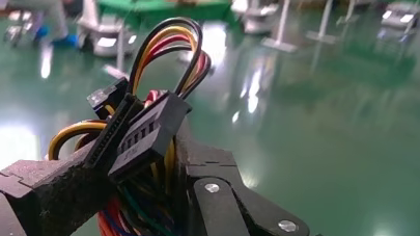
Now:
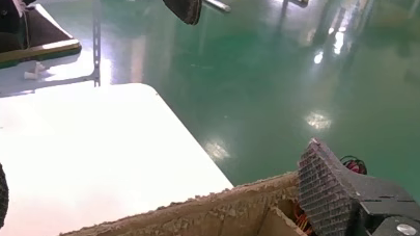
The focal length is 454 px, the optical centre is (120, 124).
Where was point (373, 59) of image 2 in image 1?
[277, 124]
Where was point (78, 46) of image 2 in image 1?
out of view
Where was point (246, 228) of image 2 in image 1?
out of view
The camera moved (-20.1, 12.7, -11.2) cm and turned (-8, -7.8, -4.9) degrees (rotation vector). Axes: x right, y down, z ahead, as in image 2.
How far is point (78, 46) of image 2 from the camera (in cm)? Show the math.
Same point in image 1: out of view, so can't triangulate
Depth by eye ≈ 199.1 cm
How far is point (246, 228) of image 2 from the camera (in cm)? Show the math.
Same point in image 1: out of view, so can't triangulate
Depth by eye ≈ 53.9 cm
